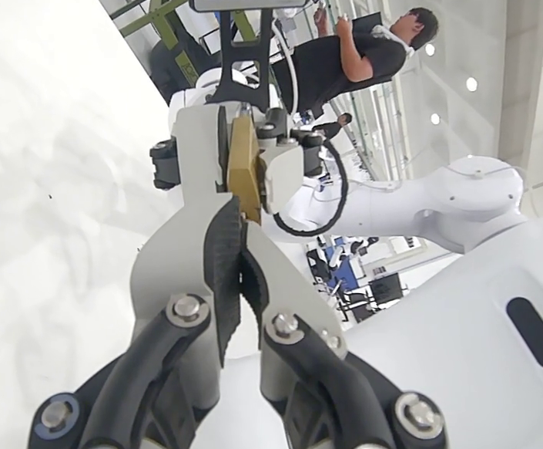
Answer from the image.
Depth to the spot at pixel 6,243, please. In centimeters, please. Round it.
Estimated at 24 centimeters.
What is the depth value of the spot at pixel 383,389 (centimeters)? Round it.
It's roughly 8 centimeters from the lens.
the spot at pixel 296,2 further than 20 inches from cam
Nope.
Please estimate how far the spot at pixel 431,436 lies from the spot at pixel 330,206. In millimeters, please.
Looks like 536 millimeters.
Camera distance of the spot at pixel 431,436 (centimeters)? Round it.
Roughly 7 centimeters.
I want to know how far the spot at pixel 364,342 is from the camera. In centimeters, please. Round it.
Approximately 44 centimeters.
